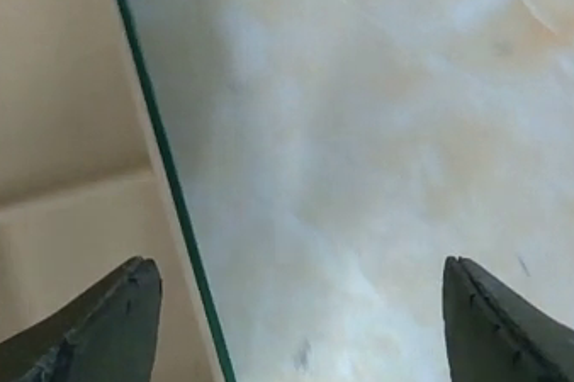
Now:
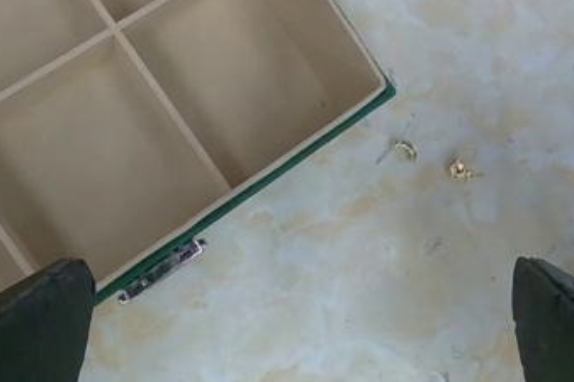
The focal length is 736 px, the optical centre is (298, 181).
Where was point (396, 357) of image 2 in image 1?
out of view
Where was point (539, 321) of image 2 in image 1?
on the gripper
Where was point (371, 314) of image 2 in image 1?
out of view
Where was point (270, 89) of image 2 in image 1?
hidden
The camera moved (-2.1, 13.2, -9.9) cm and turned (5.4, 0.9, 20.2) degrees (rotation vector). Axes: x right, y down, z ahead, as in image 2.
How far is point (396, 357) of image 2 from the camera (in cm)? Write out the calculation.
Same point in image 1: out of view, so can't triangulate
Depth ≈ 34.1 cm
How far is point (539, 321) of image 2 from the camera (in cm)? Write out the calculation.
Same point in image 1: it moves with the camera, so can't triangulate
Depth ≈ 13.2 cm
